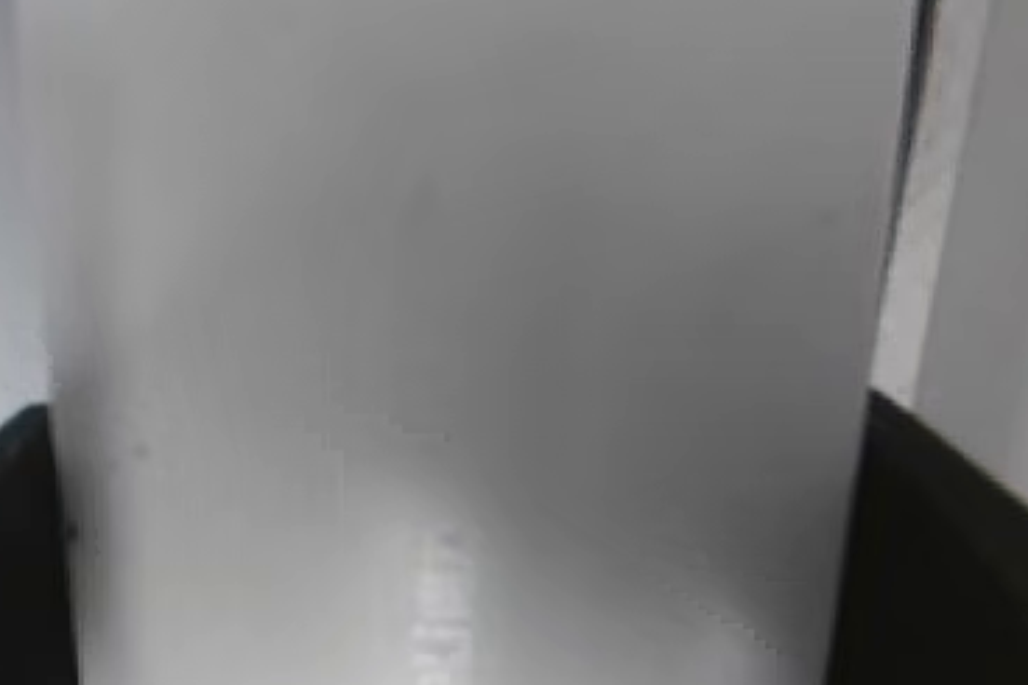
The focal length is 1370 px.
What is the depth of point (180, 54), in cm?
9.1
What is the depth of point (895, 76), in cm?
9.2
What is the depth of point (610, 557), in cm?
10.1
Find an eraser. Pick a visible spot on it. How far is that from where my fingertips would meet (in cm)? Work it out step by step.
Where the fingertips would meet: at (443, 488), depth ≈ 12.1 cm
Eraser: at (451, 141), depth ≈ 9.3 cm
Forward = object depth - fingertip depth = 9.3 - 12.1 = -2.8 cm
Right of the fingertips ≈ 0.1 cm
Down from the fingertips ≈ -2.9 cm
Distance = sqrt(forward^2 + right^2 + down^2) = sqrt((-2.8)^2 + 0.1^2 + (-2.9)^2) = 4.0 cm
